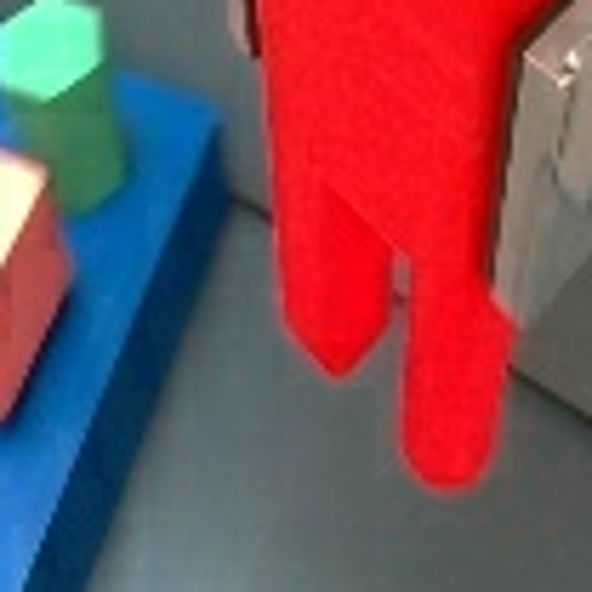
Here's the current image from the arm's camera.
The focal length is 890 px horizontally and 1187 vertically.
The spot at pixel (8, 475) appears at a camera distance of 0.311 metres.
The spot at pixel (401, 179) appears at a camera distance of 0.136 metres.
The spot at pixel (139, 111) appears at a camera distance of 0.382 metres.
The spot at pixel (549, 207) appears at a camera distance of 0.116 metres.
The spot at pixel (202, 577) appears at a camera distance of 0.345 metres.
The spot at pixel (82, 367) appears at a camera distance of 0.329 metres.
